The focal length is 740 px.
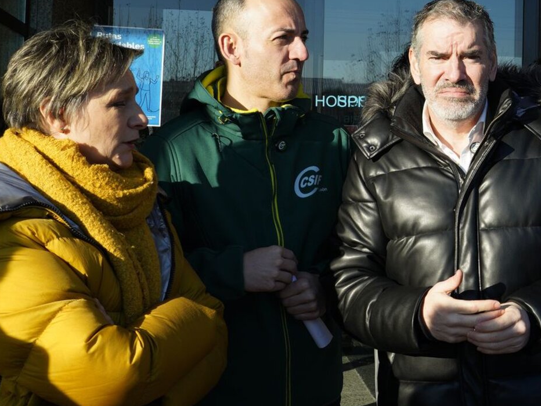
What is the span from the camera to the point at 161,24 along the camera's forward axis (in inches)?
235

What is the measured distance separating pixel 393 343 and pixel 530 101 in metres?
0.99

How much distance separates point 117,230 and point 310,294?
2.40 feet

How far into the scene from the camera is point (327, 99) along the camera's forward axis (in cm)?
600

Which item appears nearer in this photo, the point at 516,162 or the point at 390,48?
the point at 516,162

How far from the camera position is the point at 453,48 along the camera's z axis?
8.20ft

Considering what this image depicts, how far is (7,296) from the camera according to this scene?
5.68 feet

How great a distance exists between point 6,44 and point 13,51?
181mm

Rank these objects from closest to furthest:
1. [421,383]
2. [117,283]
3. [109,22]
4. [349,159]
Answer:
[117,283]
[421,383]
[349,159]
[109,22]

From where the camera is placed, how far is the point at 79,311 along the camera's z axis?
1.76 meters

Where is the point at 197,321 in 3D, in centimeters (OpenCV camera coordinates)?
(-20, 33, 205)

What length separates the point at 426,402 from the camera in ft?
7.80

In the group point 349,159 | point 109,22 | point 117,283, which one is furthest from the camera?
point 109,22

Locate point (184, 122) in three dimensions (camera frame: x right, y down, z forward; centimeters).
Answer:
(-32, -30, 276)

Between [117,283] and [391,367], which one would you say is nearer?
[117,283]

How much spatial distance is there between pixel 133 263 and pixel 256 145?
31.0 inches

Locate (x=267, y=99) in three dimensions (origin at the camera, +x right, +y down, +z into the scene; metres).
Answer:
(-0.01, -0.38, 2.73)

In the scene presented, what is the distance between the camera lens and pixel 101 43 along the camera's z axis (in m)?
2.16

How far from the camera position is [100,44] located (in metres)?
2.16

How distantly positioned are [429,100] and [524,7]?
13.9 ft

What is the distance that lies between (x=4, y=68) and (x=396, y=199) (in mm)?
3785

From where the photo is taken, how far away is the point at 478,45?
2503 mm

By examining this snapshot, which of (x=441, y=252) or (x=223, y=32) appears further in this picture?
(x=223, y=32)
